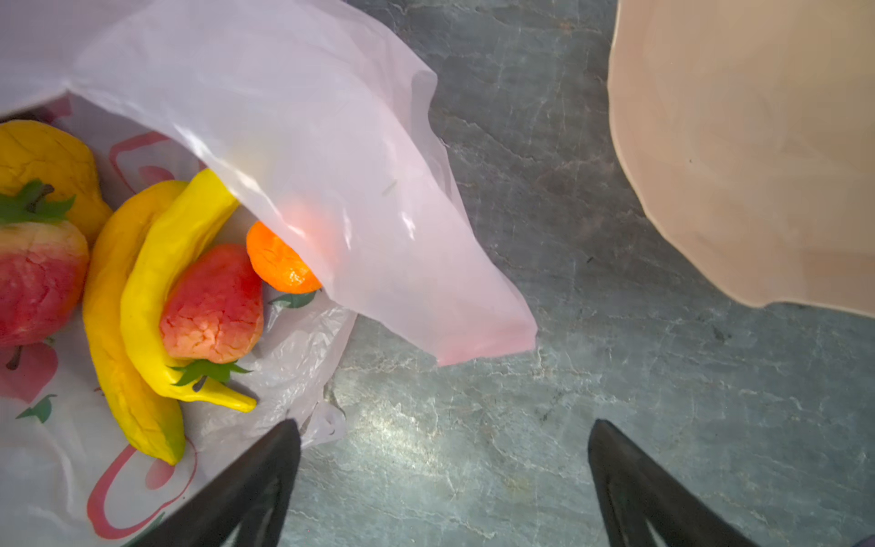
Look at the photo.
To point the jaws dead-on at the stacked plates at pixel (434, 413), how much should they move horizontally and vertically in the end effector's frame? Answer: No stacked plates in this image
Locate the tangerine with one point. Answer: (279, 262)
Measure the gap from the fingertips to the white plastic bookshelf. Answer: No white plastic bookshelf in view
